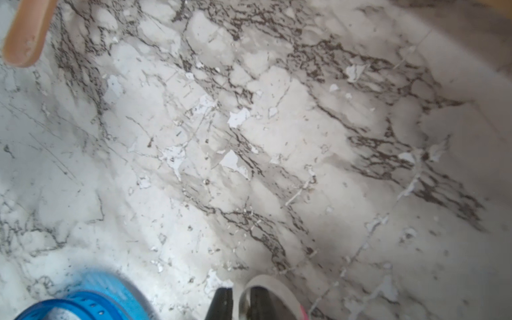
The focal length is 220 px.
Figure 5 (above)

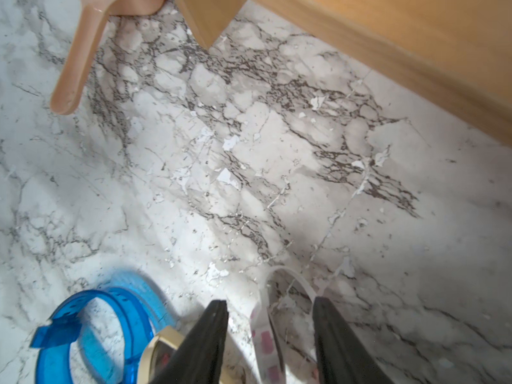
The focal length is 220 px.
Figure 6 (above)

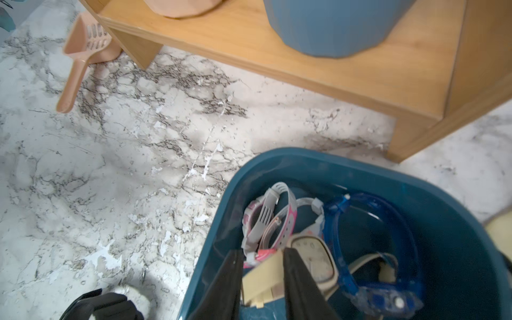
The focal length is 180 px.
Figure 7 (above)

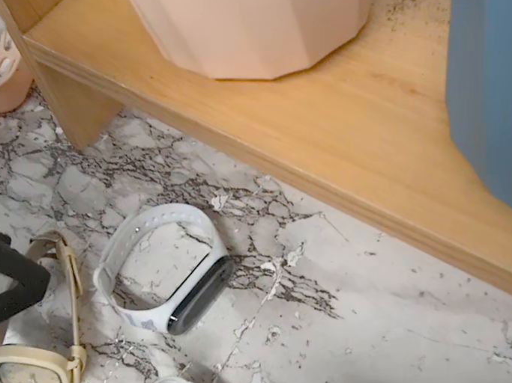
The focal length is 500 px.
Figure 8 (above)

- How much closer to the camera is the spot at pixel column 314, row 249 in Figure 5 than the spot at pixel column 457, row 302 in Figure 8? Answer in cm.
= 13
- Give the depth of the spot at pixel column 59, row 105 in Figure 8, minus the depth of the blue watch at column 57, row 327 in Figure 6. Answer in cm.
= 15
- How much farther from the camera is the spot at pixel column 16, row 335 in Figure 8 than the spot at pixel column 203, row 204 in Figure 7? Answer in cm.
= 5
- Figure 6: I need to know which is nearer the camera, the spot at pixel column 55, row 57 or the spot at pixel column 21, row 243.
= spot at pixel column 21, row 243
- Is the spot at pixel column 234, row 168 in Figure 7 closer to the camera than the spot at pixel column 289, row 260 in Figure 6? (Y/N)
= N
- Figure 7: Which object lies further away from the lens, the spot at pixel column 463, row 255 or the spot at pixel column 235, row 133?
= spot at pixel column 235, row 133
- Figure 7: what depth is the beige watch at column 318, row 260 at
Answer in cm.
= 13
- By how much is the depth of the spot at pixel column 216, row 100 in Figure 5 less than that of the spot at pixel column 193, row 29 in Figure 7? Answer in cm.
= 4
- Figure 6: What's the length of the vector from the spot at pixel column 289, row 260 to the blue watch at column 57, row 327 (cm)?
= 15
